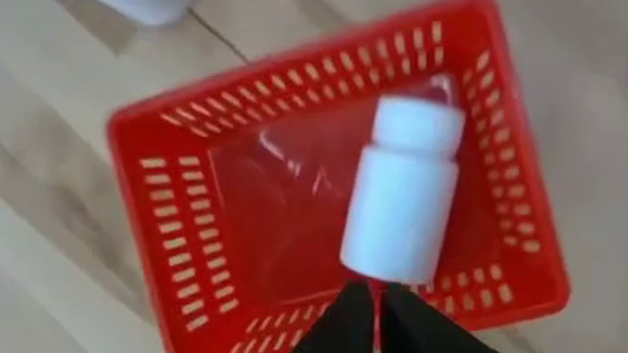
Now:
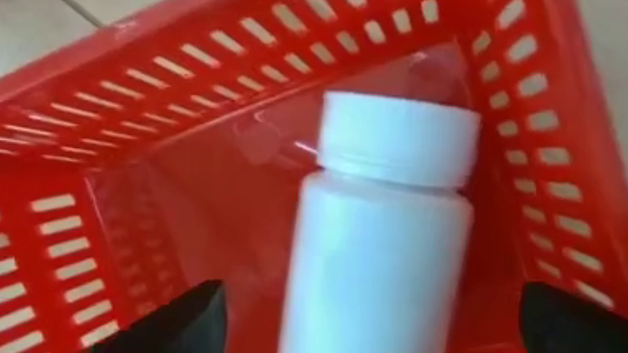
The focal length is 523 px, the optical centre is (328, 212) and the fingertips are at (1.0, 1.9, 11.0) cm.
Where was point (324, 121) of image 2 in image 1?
[378, 113]
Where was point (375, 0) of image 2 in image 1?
[410, 48]
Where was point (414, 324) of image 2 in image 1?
[425, 229]
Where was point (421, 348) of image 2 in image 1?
[427, 244]
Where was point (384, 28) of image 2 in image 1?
[411, 63]
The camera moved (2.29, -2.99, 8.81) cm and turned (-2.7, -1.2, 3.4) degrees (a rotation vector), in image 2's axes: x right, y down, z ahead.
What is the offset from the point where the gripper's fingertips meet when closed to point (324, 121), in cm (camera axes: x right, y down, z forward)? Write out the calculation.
Match in image 1: (378, 113)
Lens distortion: small
With the camera's turn undone = (378, 113) rotated by (2.7, 1.2, -3.4) degrees = (383, 84)
Disparity in x = 383 − 324 = 59 px
Pixels from centre = 383 − 328 = 55 px
Depth = (focal length × move right − pixels from centre × move ahead) / disparity = (523 × 2.29 − 55 × 8.81) / 59 = (1197.67 − 484.55) / 59 = 713.12 / 59 = 12.1 cm
Right of the camera = (x − centre x) × depth / focal length = (324 − 328) × 12.1 / 523 = -0.1 cm
Down from the camera = (y − centre y) × depth / focal length = (121 − 212) × 12.1 / 523 = -2.1 cm
Offset = (right, down, depth) − fingertips = (-0.1, -2.1, 12.1) − (1.0, 1.9, 11.0) = (-1.1, -4.0, 1.1) cm
Between the fingers? no
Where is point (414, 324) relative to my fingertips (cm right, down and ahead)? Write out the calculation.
Match in image 1: (425, 229)
Lens distortion: small
With the camera's turn undone = (425, 229) rotated by (2.7, 1.2, -3.4) degrees = (436, 198)
Disparity in y = 198 − 324 = -126 px
Pixels from centre = 198 − 212 = -14 px
Depth = (focal length × move down − pixels from centre × move ahead) / disparity = (523 × (-2.99) − (-14) × 8.81) / (-126) = (-1563.77 − (-123.34)) / (-126) = -1440.43 / (-126) = 11.4 cm
Right of the camera = (x − centre x) × depth / focal length = (414 − 328) × 11.4 / 523 = 1.9 cm
Down from the camera = (y − centre y) × depth / focal length = (324 − 212) × 11.4 / 523 = 2.4 cm
Offset = (right, down, depth) − fingertips = (1.9, 2.4, 11.4) − (1.0, 1.9, 11.0) = (0.9, 0.5, 0.4) cm
Between the fingers? yes
